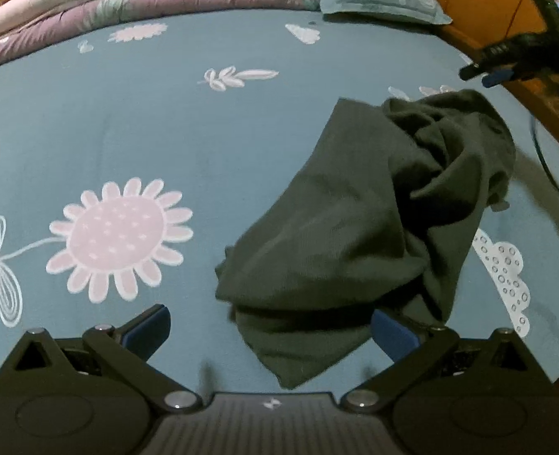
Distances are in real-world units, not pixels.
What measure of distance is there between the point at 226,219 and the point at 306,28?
1.991 ft

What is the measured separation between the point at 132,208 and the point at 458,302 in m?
0.320

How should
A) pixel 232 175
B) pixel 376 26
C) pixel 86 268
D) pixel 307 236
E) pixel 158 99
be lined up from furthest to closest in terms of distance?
pixel 376 26, pixel 158 99, pixel 232 175, pixel 86 268, pixel 307 236

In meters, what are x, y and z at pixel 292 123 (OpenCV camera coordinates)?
(0.017, -0.131, 0.374)

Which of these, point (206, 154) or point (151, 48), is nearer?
point (206, 154)

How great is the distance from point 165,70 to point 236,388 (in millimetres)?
490

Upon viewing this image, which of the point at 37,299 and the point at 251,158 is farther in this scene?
the point at 251,158

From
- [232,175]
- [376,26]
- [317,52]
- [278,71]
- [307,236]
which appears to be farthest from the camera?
[376,26]

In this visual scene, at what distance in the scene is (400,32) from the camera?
73.9 centimetres

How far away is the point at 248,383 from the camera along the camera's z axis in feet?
0.630

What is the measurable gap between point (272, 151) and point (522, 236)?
33.8cm

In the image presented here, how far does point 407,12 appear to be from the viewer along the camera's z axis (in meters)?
0.709

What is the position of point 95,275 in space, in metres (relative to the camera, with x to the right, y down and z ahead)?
(-0.157, 0.040, 0.228)

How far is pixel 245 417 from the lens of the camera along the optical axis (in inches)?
2.15

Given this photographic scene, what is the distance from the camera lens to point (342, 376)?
0.653 feet

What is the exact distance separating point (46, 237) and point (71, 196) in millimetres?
55

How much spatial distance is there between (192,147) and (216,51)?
0.985 feet

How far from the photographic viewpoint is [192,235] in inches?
10.27

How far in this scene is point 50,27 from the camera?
55.7cm

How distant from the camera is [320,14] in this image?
752 millimetres

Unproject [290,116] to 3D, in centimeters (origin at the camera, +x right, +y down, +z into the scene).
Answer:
(1.5, -14.3, 38.3)

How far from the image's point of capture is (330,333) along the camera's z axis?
8.41 inches
